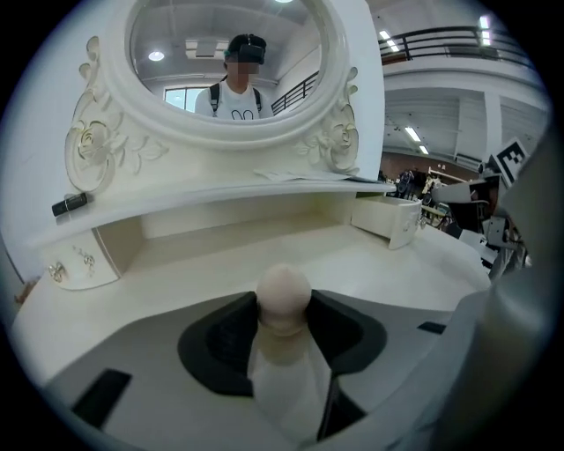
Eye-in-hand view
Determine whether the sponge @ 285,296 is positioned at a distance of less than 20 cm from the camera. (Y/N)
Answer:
Y
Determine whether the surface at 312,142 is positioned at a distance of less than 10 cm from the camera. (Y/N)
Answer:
N
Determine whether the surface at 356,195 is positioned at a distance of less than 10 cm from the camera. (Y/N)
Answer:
N
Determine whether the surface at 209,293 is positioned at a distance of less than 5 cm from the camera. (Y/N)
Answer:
N
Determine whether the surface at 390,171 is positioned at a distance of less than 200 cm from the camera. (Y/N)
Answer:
N
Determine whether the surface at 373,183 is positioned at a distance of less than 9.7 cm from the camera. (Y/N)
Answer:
N
